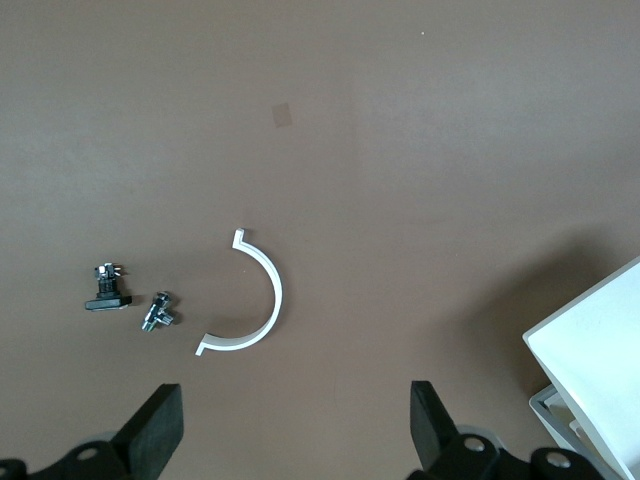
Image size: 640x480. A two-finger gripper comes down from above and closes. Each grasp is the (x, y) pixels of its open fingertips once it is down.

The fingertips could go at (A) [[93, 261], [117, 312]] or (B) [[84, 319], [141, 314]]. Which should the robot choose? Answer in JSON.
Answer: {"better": "A", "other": "misses"}

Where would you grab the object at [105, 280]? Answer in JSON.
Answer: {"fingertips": [[86, 291], [130, 284]]}

